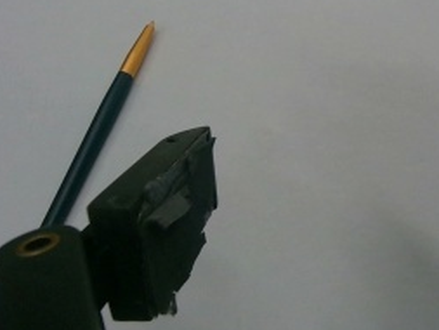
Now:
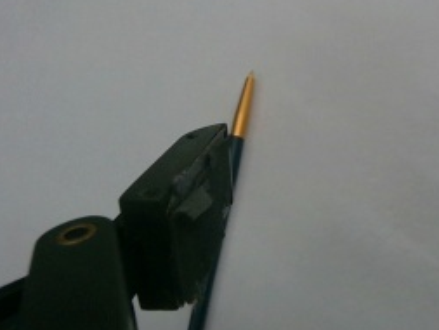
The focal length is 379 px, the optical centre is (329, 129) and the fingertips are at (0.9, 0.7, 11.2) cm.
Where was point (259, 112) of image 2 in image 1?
[155, 55]
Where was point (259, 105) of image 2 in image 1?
[156, 50]
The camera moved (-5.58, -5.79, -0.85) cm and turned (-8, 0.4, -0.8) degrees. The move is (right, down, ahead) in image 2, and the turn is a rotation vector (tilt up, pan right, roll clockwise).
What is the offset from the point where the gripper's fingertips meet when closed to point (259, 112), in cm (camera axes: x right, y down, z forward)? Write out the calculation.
Match in image 1: (155, 55)
Lens distortion: small
With the camera's turn undone = (155, 55) rotated by (8, -0.4, 0.8) degrees = (146, -5)
Parallax in y = -5 - 112 = -117 px
Pixels from centre = -5 - 129 = -134 px
Depth = (focal length * move down - pixels from centre * move ahead) / parallax = (379 * (-5.79) - (-134) * (-0.85)) / (-117) = (-2194.41 - 113.9) / (-117) = -2308.31 / (-117) = 19.7 cm
Right of the camera = (x - centre x) * depth / focal length = (259 - 329) * 19.7 / 379 = -3.6 cm
Down from the camera = (y - centre y) * depth / focal length = (112 - 129) * 19.7 / 379 = -0.9 cm
Offset = (right, down, depth) - fingertips = (-3.6, -0.9, 19.7) - (0.9, 0.7, 11.2) = (-4.5, -1.6, 8.5) cm
Would closing now pinch that exact spot? no
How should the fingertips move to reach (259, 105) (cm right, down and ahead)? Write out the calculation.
Match in image 1: (156, 50)
Lens distortion: small
With the camera's turn undone = (156, 50) rotated by (8, -0.4, 0.8) degrees = (147, -10)
Parallax in y = -10 - 105 = -115 px
Pixels from centre = -10 - 129 = -139 px
Depth = (focal length * move down - pixels from centre * move ahead) / parallax = (379 * (-5.79) - (-139) * (-0.85)) / (-115) = (-2194.41 - 118.15) / (-115) = -2312.56 / (-115) = 20.1 cm
Right of the camera = (x - centre x) * depth / focal length = (259 - 329) * 20.1 / 379 = -3.7 cm
Down from the camera = (y - centre y) * depth / focal length = (105 - 129) * 20.1 / 379 = -1.3 cm
Offset = (right, down, depth) - fingertips = (-3.7, -1.3, 20.1) - (0.9, 0.7, 11.2) = (-4.6, -2.0, 8.9) cm
Would closing now pinch that exact spot? no
